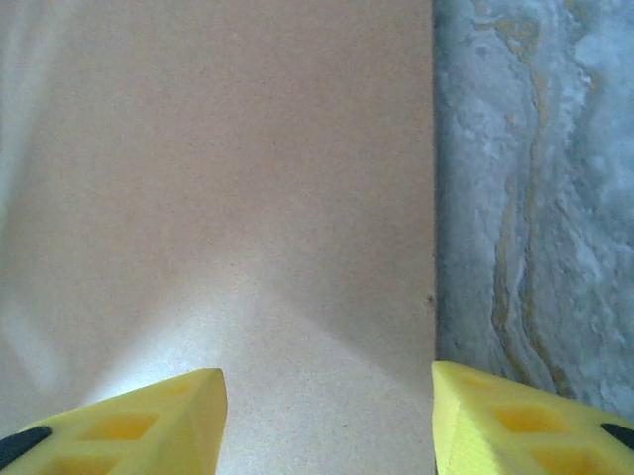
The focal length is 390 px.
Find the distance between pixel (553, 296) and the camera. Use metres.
Maybe 0.088 m.
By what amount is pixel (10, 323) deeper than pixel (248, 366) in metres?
Depth difference is 0.095 m.
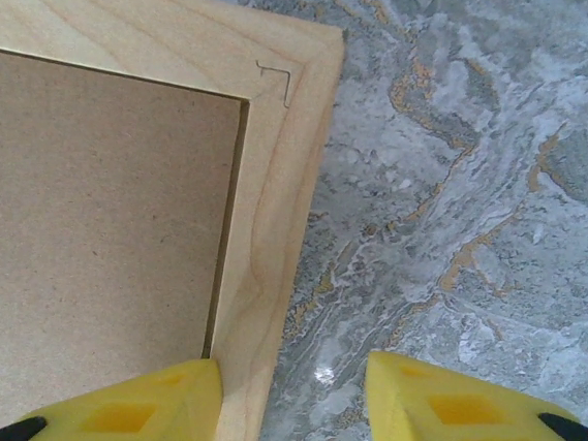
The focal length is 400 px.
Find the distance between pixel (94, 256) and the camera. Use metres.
Maybe 0.092 m.
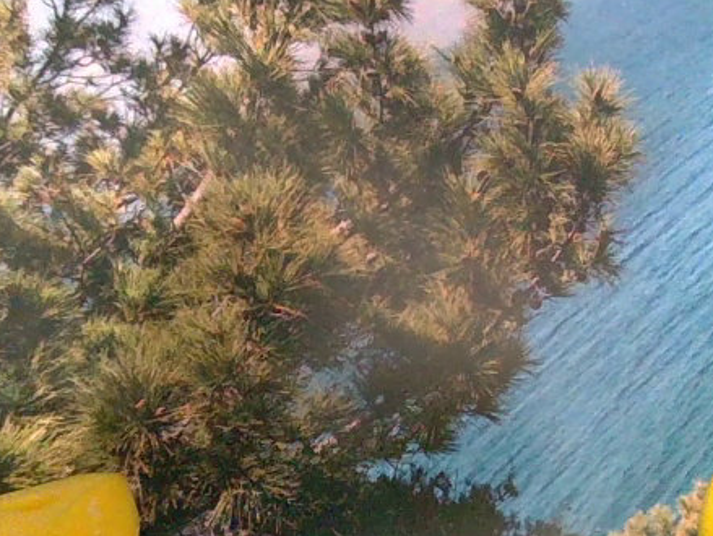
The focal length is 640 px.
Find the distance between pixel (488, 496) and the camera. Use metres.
Maybe 0.109 m.
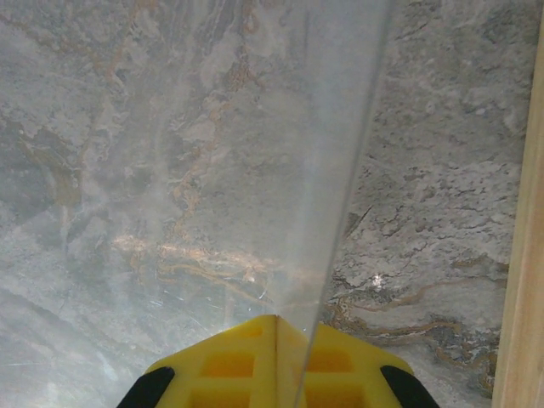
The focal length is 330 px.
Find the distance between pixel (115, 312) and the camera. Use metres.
Maybe 0.147 m.
